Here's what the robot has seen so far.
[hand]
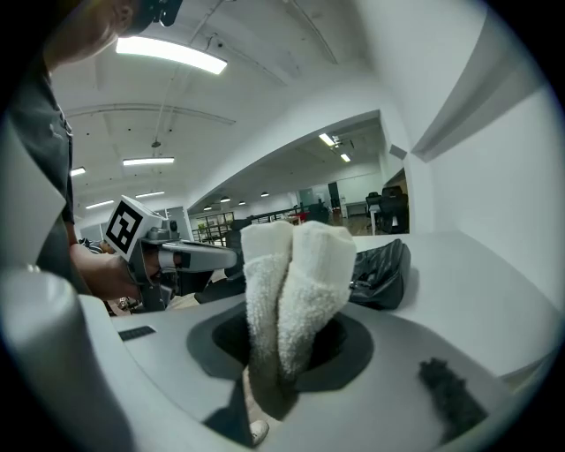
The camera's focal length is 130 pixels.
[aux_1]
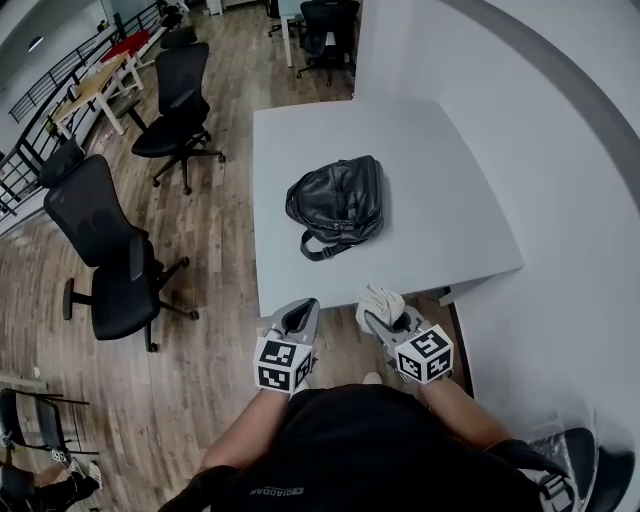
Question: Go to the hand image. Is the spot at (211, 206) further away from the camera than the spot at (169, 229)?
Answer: yes

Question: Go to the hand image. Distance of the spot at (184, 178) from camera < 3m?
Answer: no

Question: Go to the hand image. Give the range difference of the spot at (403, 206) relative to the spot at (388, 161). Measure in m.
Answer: -1.00m, approximately.

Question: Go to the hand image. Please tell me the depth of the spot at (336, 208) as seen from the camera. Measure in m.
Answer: The spot at (336, 208) sits about 5.45m away.

